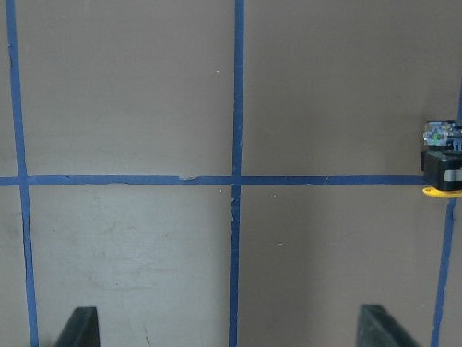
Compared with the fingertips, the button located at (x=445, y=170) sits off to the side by 22.7cm right.
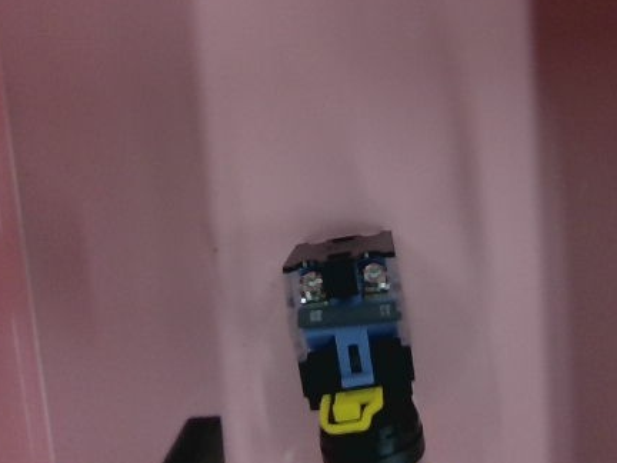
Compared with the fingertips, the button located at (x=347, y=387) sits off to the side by 1.8cm left.
